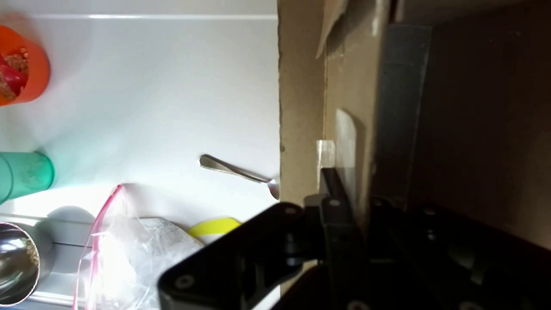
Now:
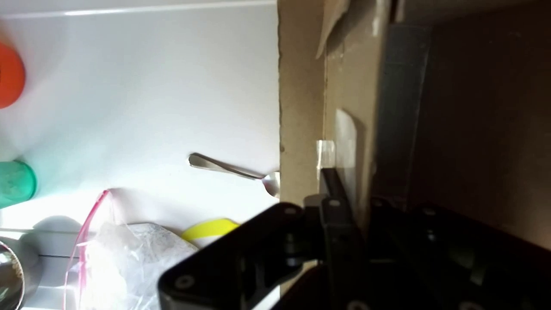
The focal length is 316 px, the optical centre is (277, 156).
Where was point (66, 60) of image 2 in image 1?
[90, 61]
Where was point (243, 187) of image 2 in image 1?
[249, 189]
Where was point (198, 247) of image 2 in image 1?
[203, 243]
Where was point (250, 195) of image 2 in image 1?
[255, 197]
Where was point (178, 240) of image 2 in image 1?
[186, 236]
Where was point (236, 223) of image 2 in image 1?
[239, 222]
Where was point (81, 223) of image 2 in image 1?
[93, 214]
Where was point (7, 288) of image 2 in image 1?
[21, 272]
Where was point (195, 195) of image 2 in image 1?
[203, 194]
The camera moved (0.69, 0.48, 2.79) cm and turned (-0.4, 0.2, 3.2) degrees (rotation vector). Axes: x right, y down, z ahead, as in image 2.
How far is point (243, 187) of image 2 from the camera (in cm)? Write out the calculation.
In image 1: (249, 189)
Lens distortion: small
Without the rotation = (249, 189) rotated by (0.4, -0.2, -3.2) degrees = (250, 188)
Parallax in x = 250 - 243 = 7 px, too small to triangulate
Depth ≈ 44.1 cm
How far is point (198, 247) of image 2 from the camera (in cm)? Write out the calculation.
In image 1: (203, 243)
Lens distortion: small
Without the rotation = (203, 243) rotated by (0.4, -0.2, -3.2) degrees = (207, 245)
Parallax in x = 207 - 198 = 9 px, too small to triangulate
Depth ≈ 45.7 cm
